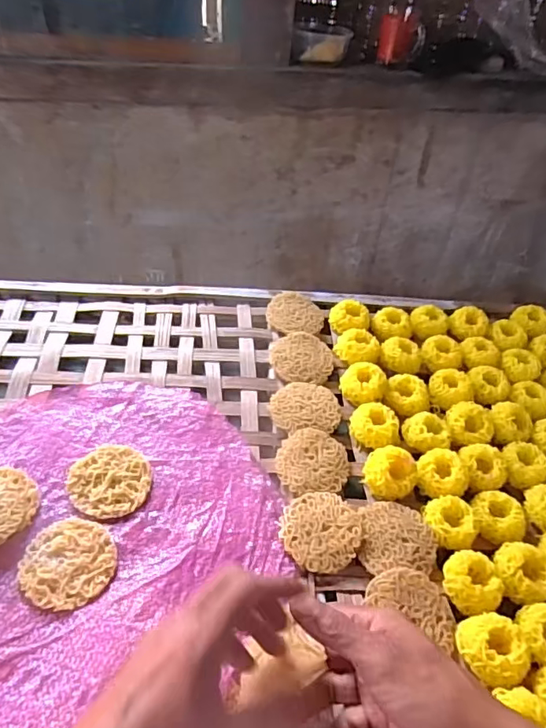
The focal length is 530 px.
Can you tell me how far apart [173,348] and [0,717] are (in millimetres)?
375

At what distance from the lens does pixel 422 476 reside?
20.49 inches

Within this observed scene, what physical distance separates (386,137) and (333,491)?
0.769 metres

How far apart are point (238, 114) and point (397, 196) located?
0.372 meters

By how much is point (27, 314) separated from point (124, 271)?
1.522ft

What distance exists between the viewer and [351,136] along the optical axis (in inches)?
38.92

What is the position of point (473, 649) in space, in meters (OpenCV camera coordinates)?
(0.155, 0.221, 0.407)

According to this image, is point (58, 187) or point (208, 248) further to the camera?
point (208, 248)

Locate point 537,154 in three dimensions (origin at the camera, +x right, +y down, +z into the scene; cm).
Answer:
(54.9, -43.5, 109.3)

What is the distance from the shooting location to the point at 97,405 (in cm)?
54.9

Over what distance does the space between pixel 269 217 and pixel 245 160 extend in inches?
4.76

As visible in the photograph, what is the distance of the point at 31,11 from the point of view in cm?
78.3

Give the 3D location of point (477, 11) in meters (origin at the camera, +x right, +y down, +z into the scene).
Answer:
(0.395, -0.682, 1.018)

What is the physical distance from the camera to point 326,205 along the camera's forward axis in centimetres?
106.8

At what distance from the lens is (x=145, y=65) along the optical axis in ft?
2.823

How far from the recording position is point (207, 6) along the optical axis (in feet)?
2.944

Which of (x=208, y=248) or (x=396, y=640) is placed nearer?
(x=396, y=640)

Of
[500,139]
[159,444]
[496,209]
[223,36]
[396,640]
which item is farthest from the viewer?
[496,209]

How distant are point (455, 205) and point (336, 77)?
14.93 inches

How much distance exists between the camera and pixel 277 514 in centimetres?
48.2

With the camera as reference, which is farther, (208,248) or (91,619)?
(208,248)

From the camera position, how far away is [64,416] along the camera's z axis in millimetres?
536

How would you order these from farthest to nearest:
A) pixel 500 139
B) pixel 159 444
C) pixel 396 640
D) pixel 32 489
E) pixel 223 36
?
pixel 500 139 → pixel 223 36 → pixel 159 444 → pixel 32 489 → pixel 396 640
